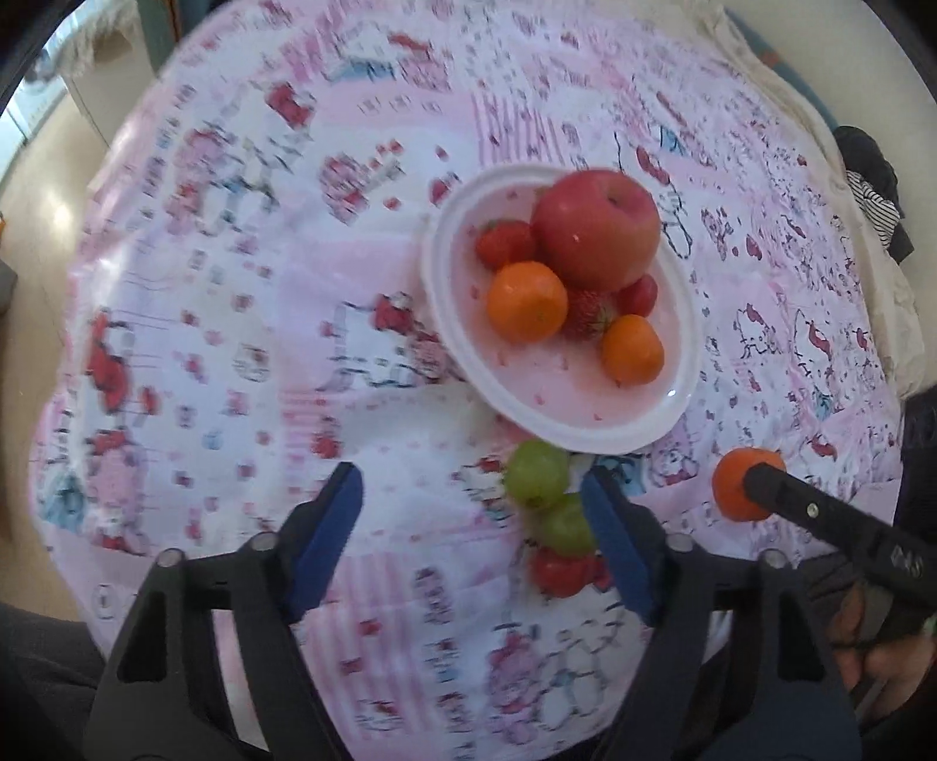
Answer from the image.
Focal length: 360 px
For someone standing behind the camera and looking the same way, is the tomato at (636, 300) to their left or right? right
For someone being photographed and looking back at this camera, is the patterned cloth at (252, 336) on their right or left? right
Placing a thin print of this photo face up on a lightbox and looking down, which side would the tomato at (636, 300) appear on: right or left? right
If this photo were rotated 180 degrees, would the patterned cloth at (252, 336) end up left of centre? no
